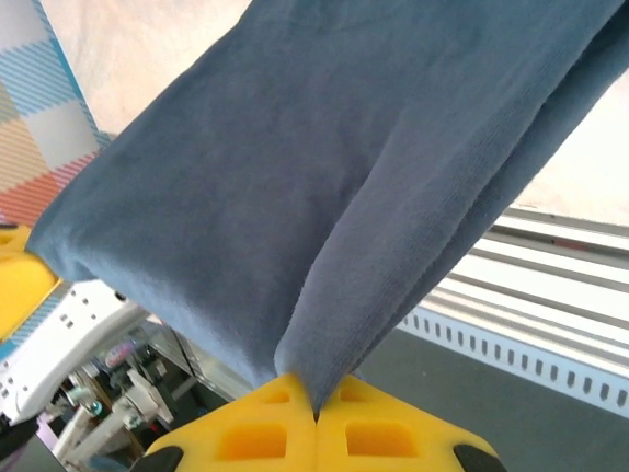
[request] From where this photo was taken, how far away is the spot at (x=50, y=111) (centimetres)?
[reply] 64.4
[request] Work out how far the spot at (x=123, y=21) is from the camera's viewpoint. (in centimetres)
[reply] 45.9
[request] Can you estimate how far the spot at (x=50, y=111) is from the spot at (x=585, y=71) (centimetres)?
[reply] 71.4
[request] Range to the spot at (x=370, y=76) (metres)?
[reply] 0.197
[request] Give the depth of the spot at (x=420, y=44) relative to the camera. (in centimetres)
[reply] 19.0
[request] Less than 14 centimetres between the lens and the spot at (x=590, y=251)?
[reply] No
